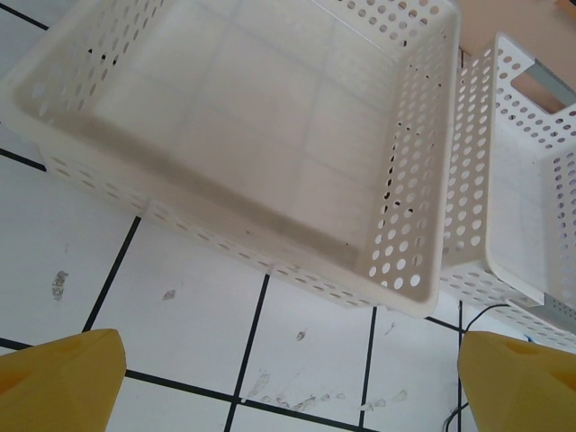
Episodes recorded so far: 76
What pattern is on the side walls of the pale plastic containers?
Rows of round holes
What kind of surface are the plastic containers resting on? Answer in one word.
Tiles
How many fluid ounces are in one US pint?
16 fluid ounces
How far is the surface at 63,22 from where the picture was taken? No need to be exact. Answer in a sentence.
Its depth is about 17 cm.
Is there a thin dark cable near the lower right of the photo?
Yes, there is.
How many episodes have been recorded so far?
76 episodes
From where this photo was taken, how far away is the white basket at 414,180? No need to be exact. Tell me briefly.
Roughly 29 cm from the viewpoint.
